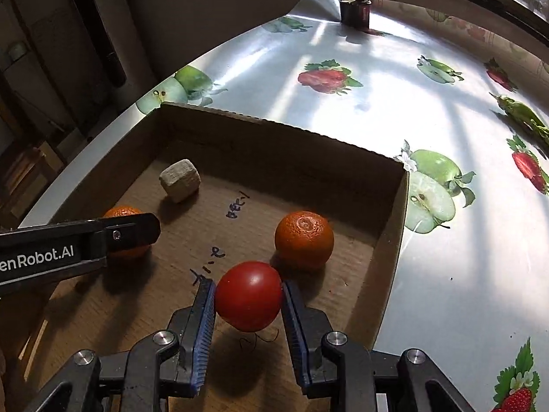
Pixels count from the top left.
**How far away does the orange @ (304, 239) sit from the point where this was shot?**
about 13.6cm

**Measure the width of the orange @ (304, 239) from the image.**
about 3.2cm

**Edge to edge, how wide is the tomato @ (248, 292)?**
about 2.9cm

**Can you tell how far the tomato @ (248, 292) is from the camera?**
about 10.7cm

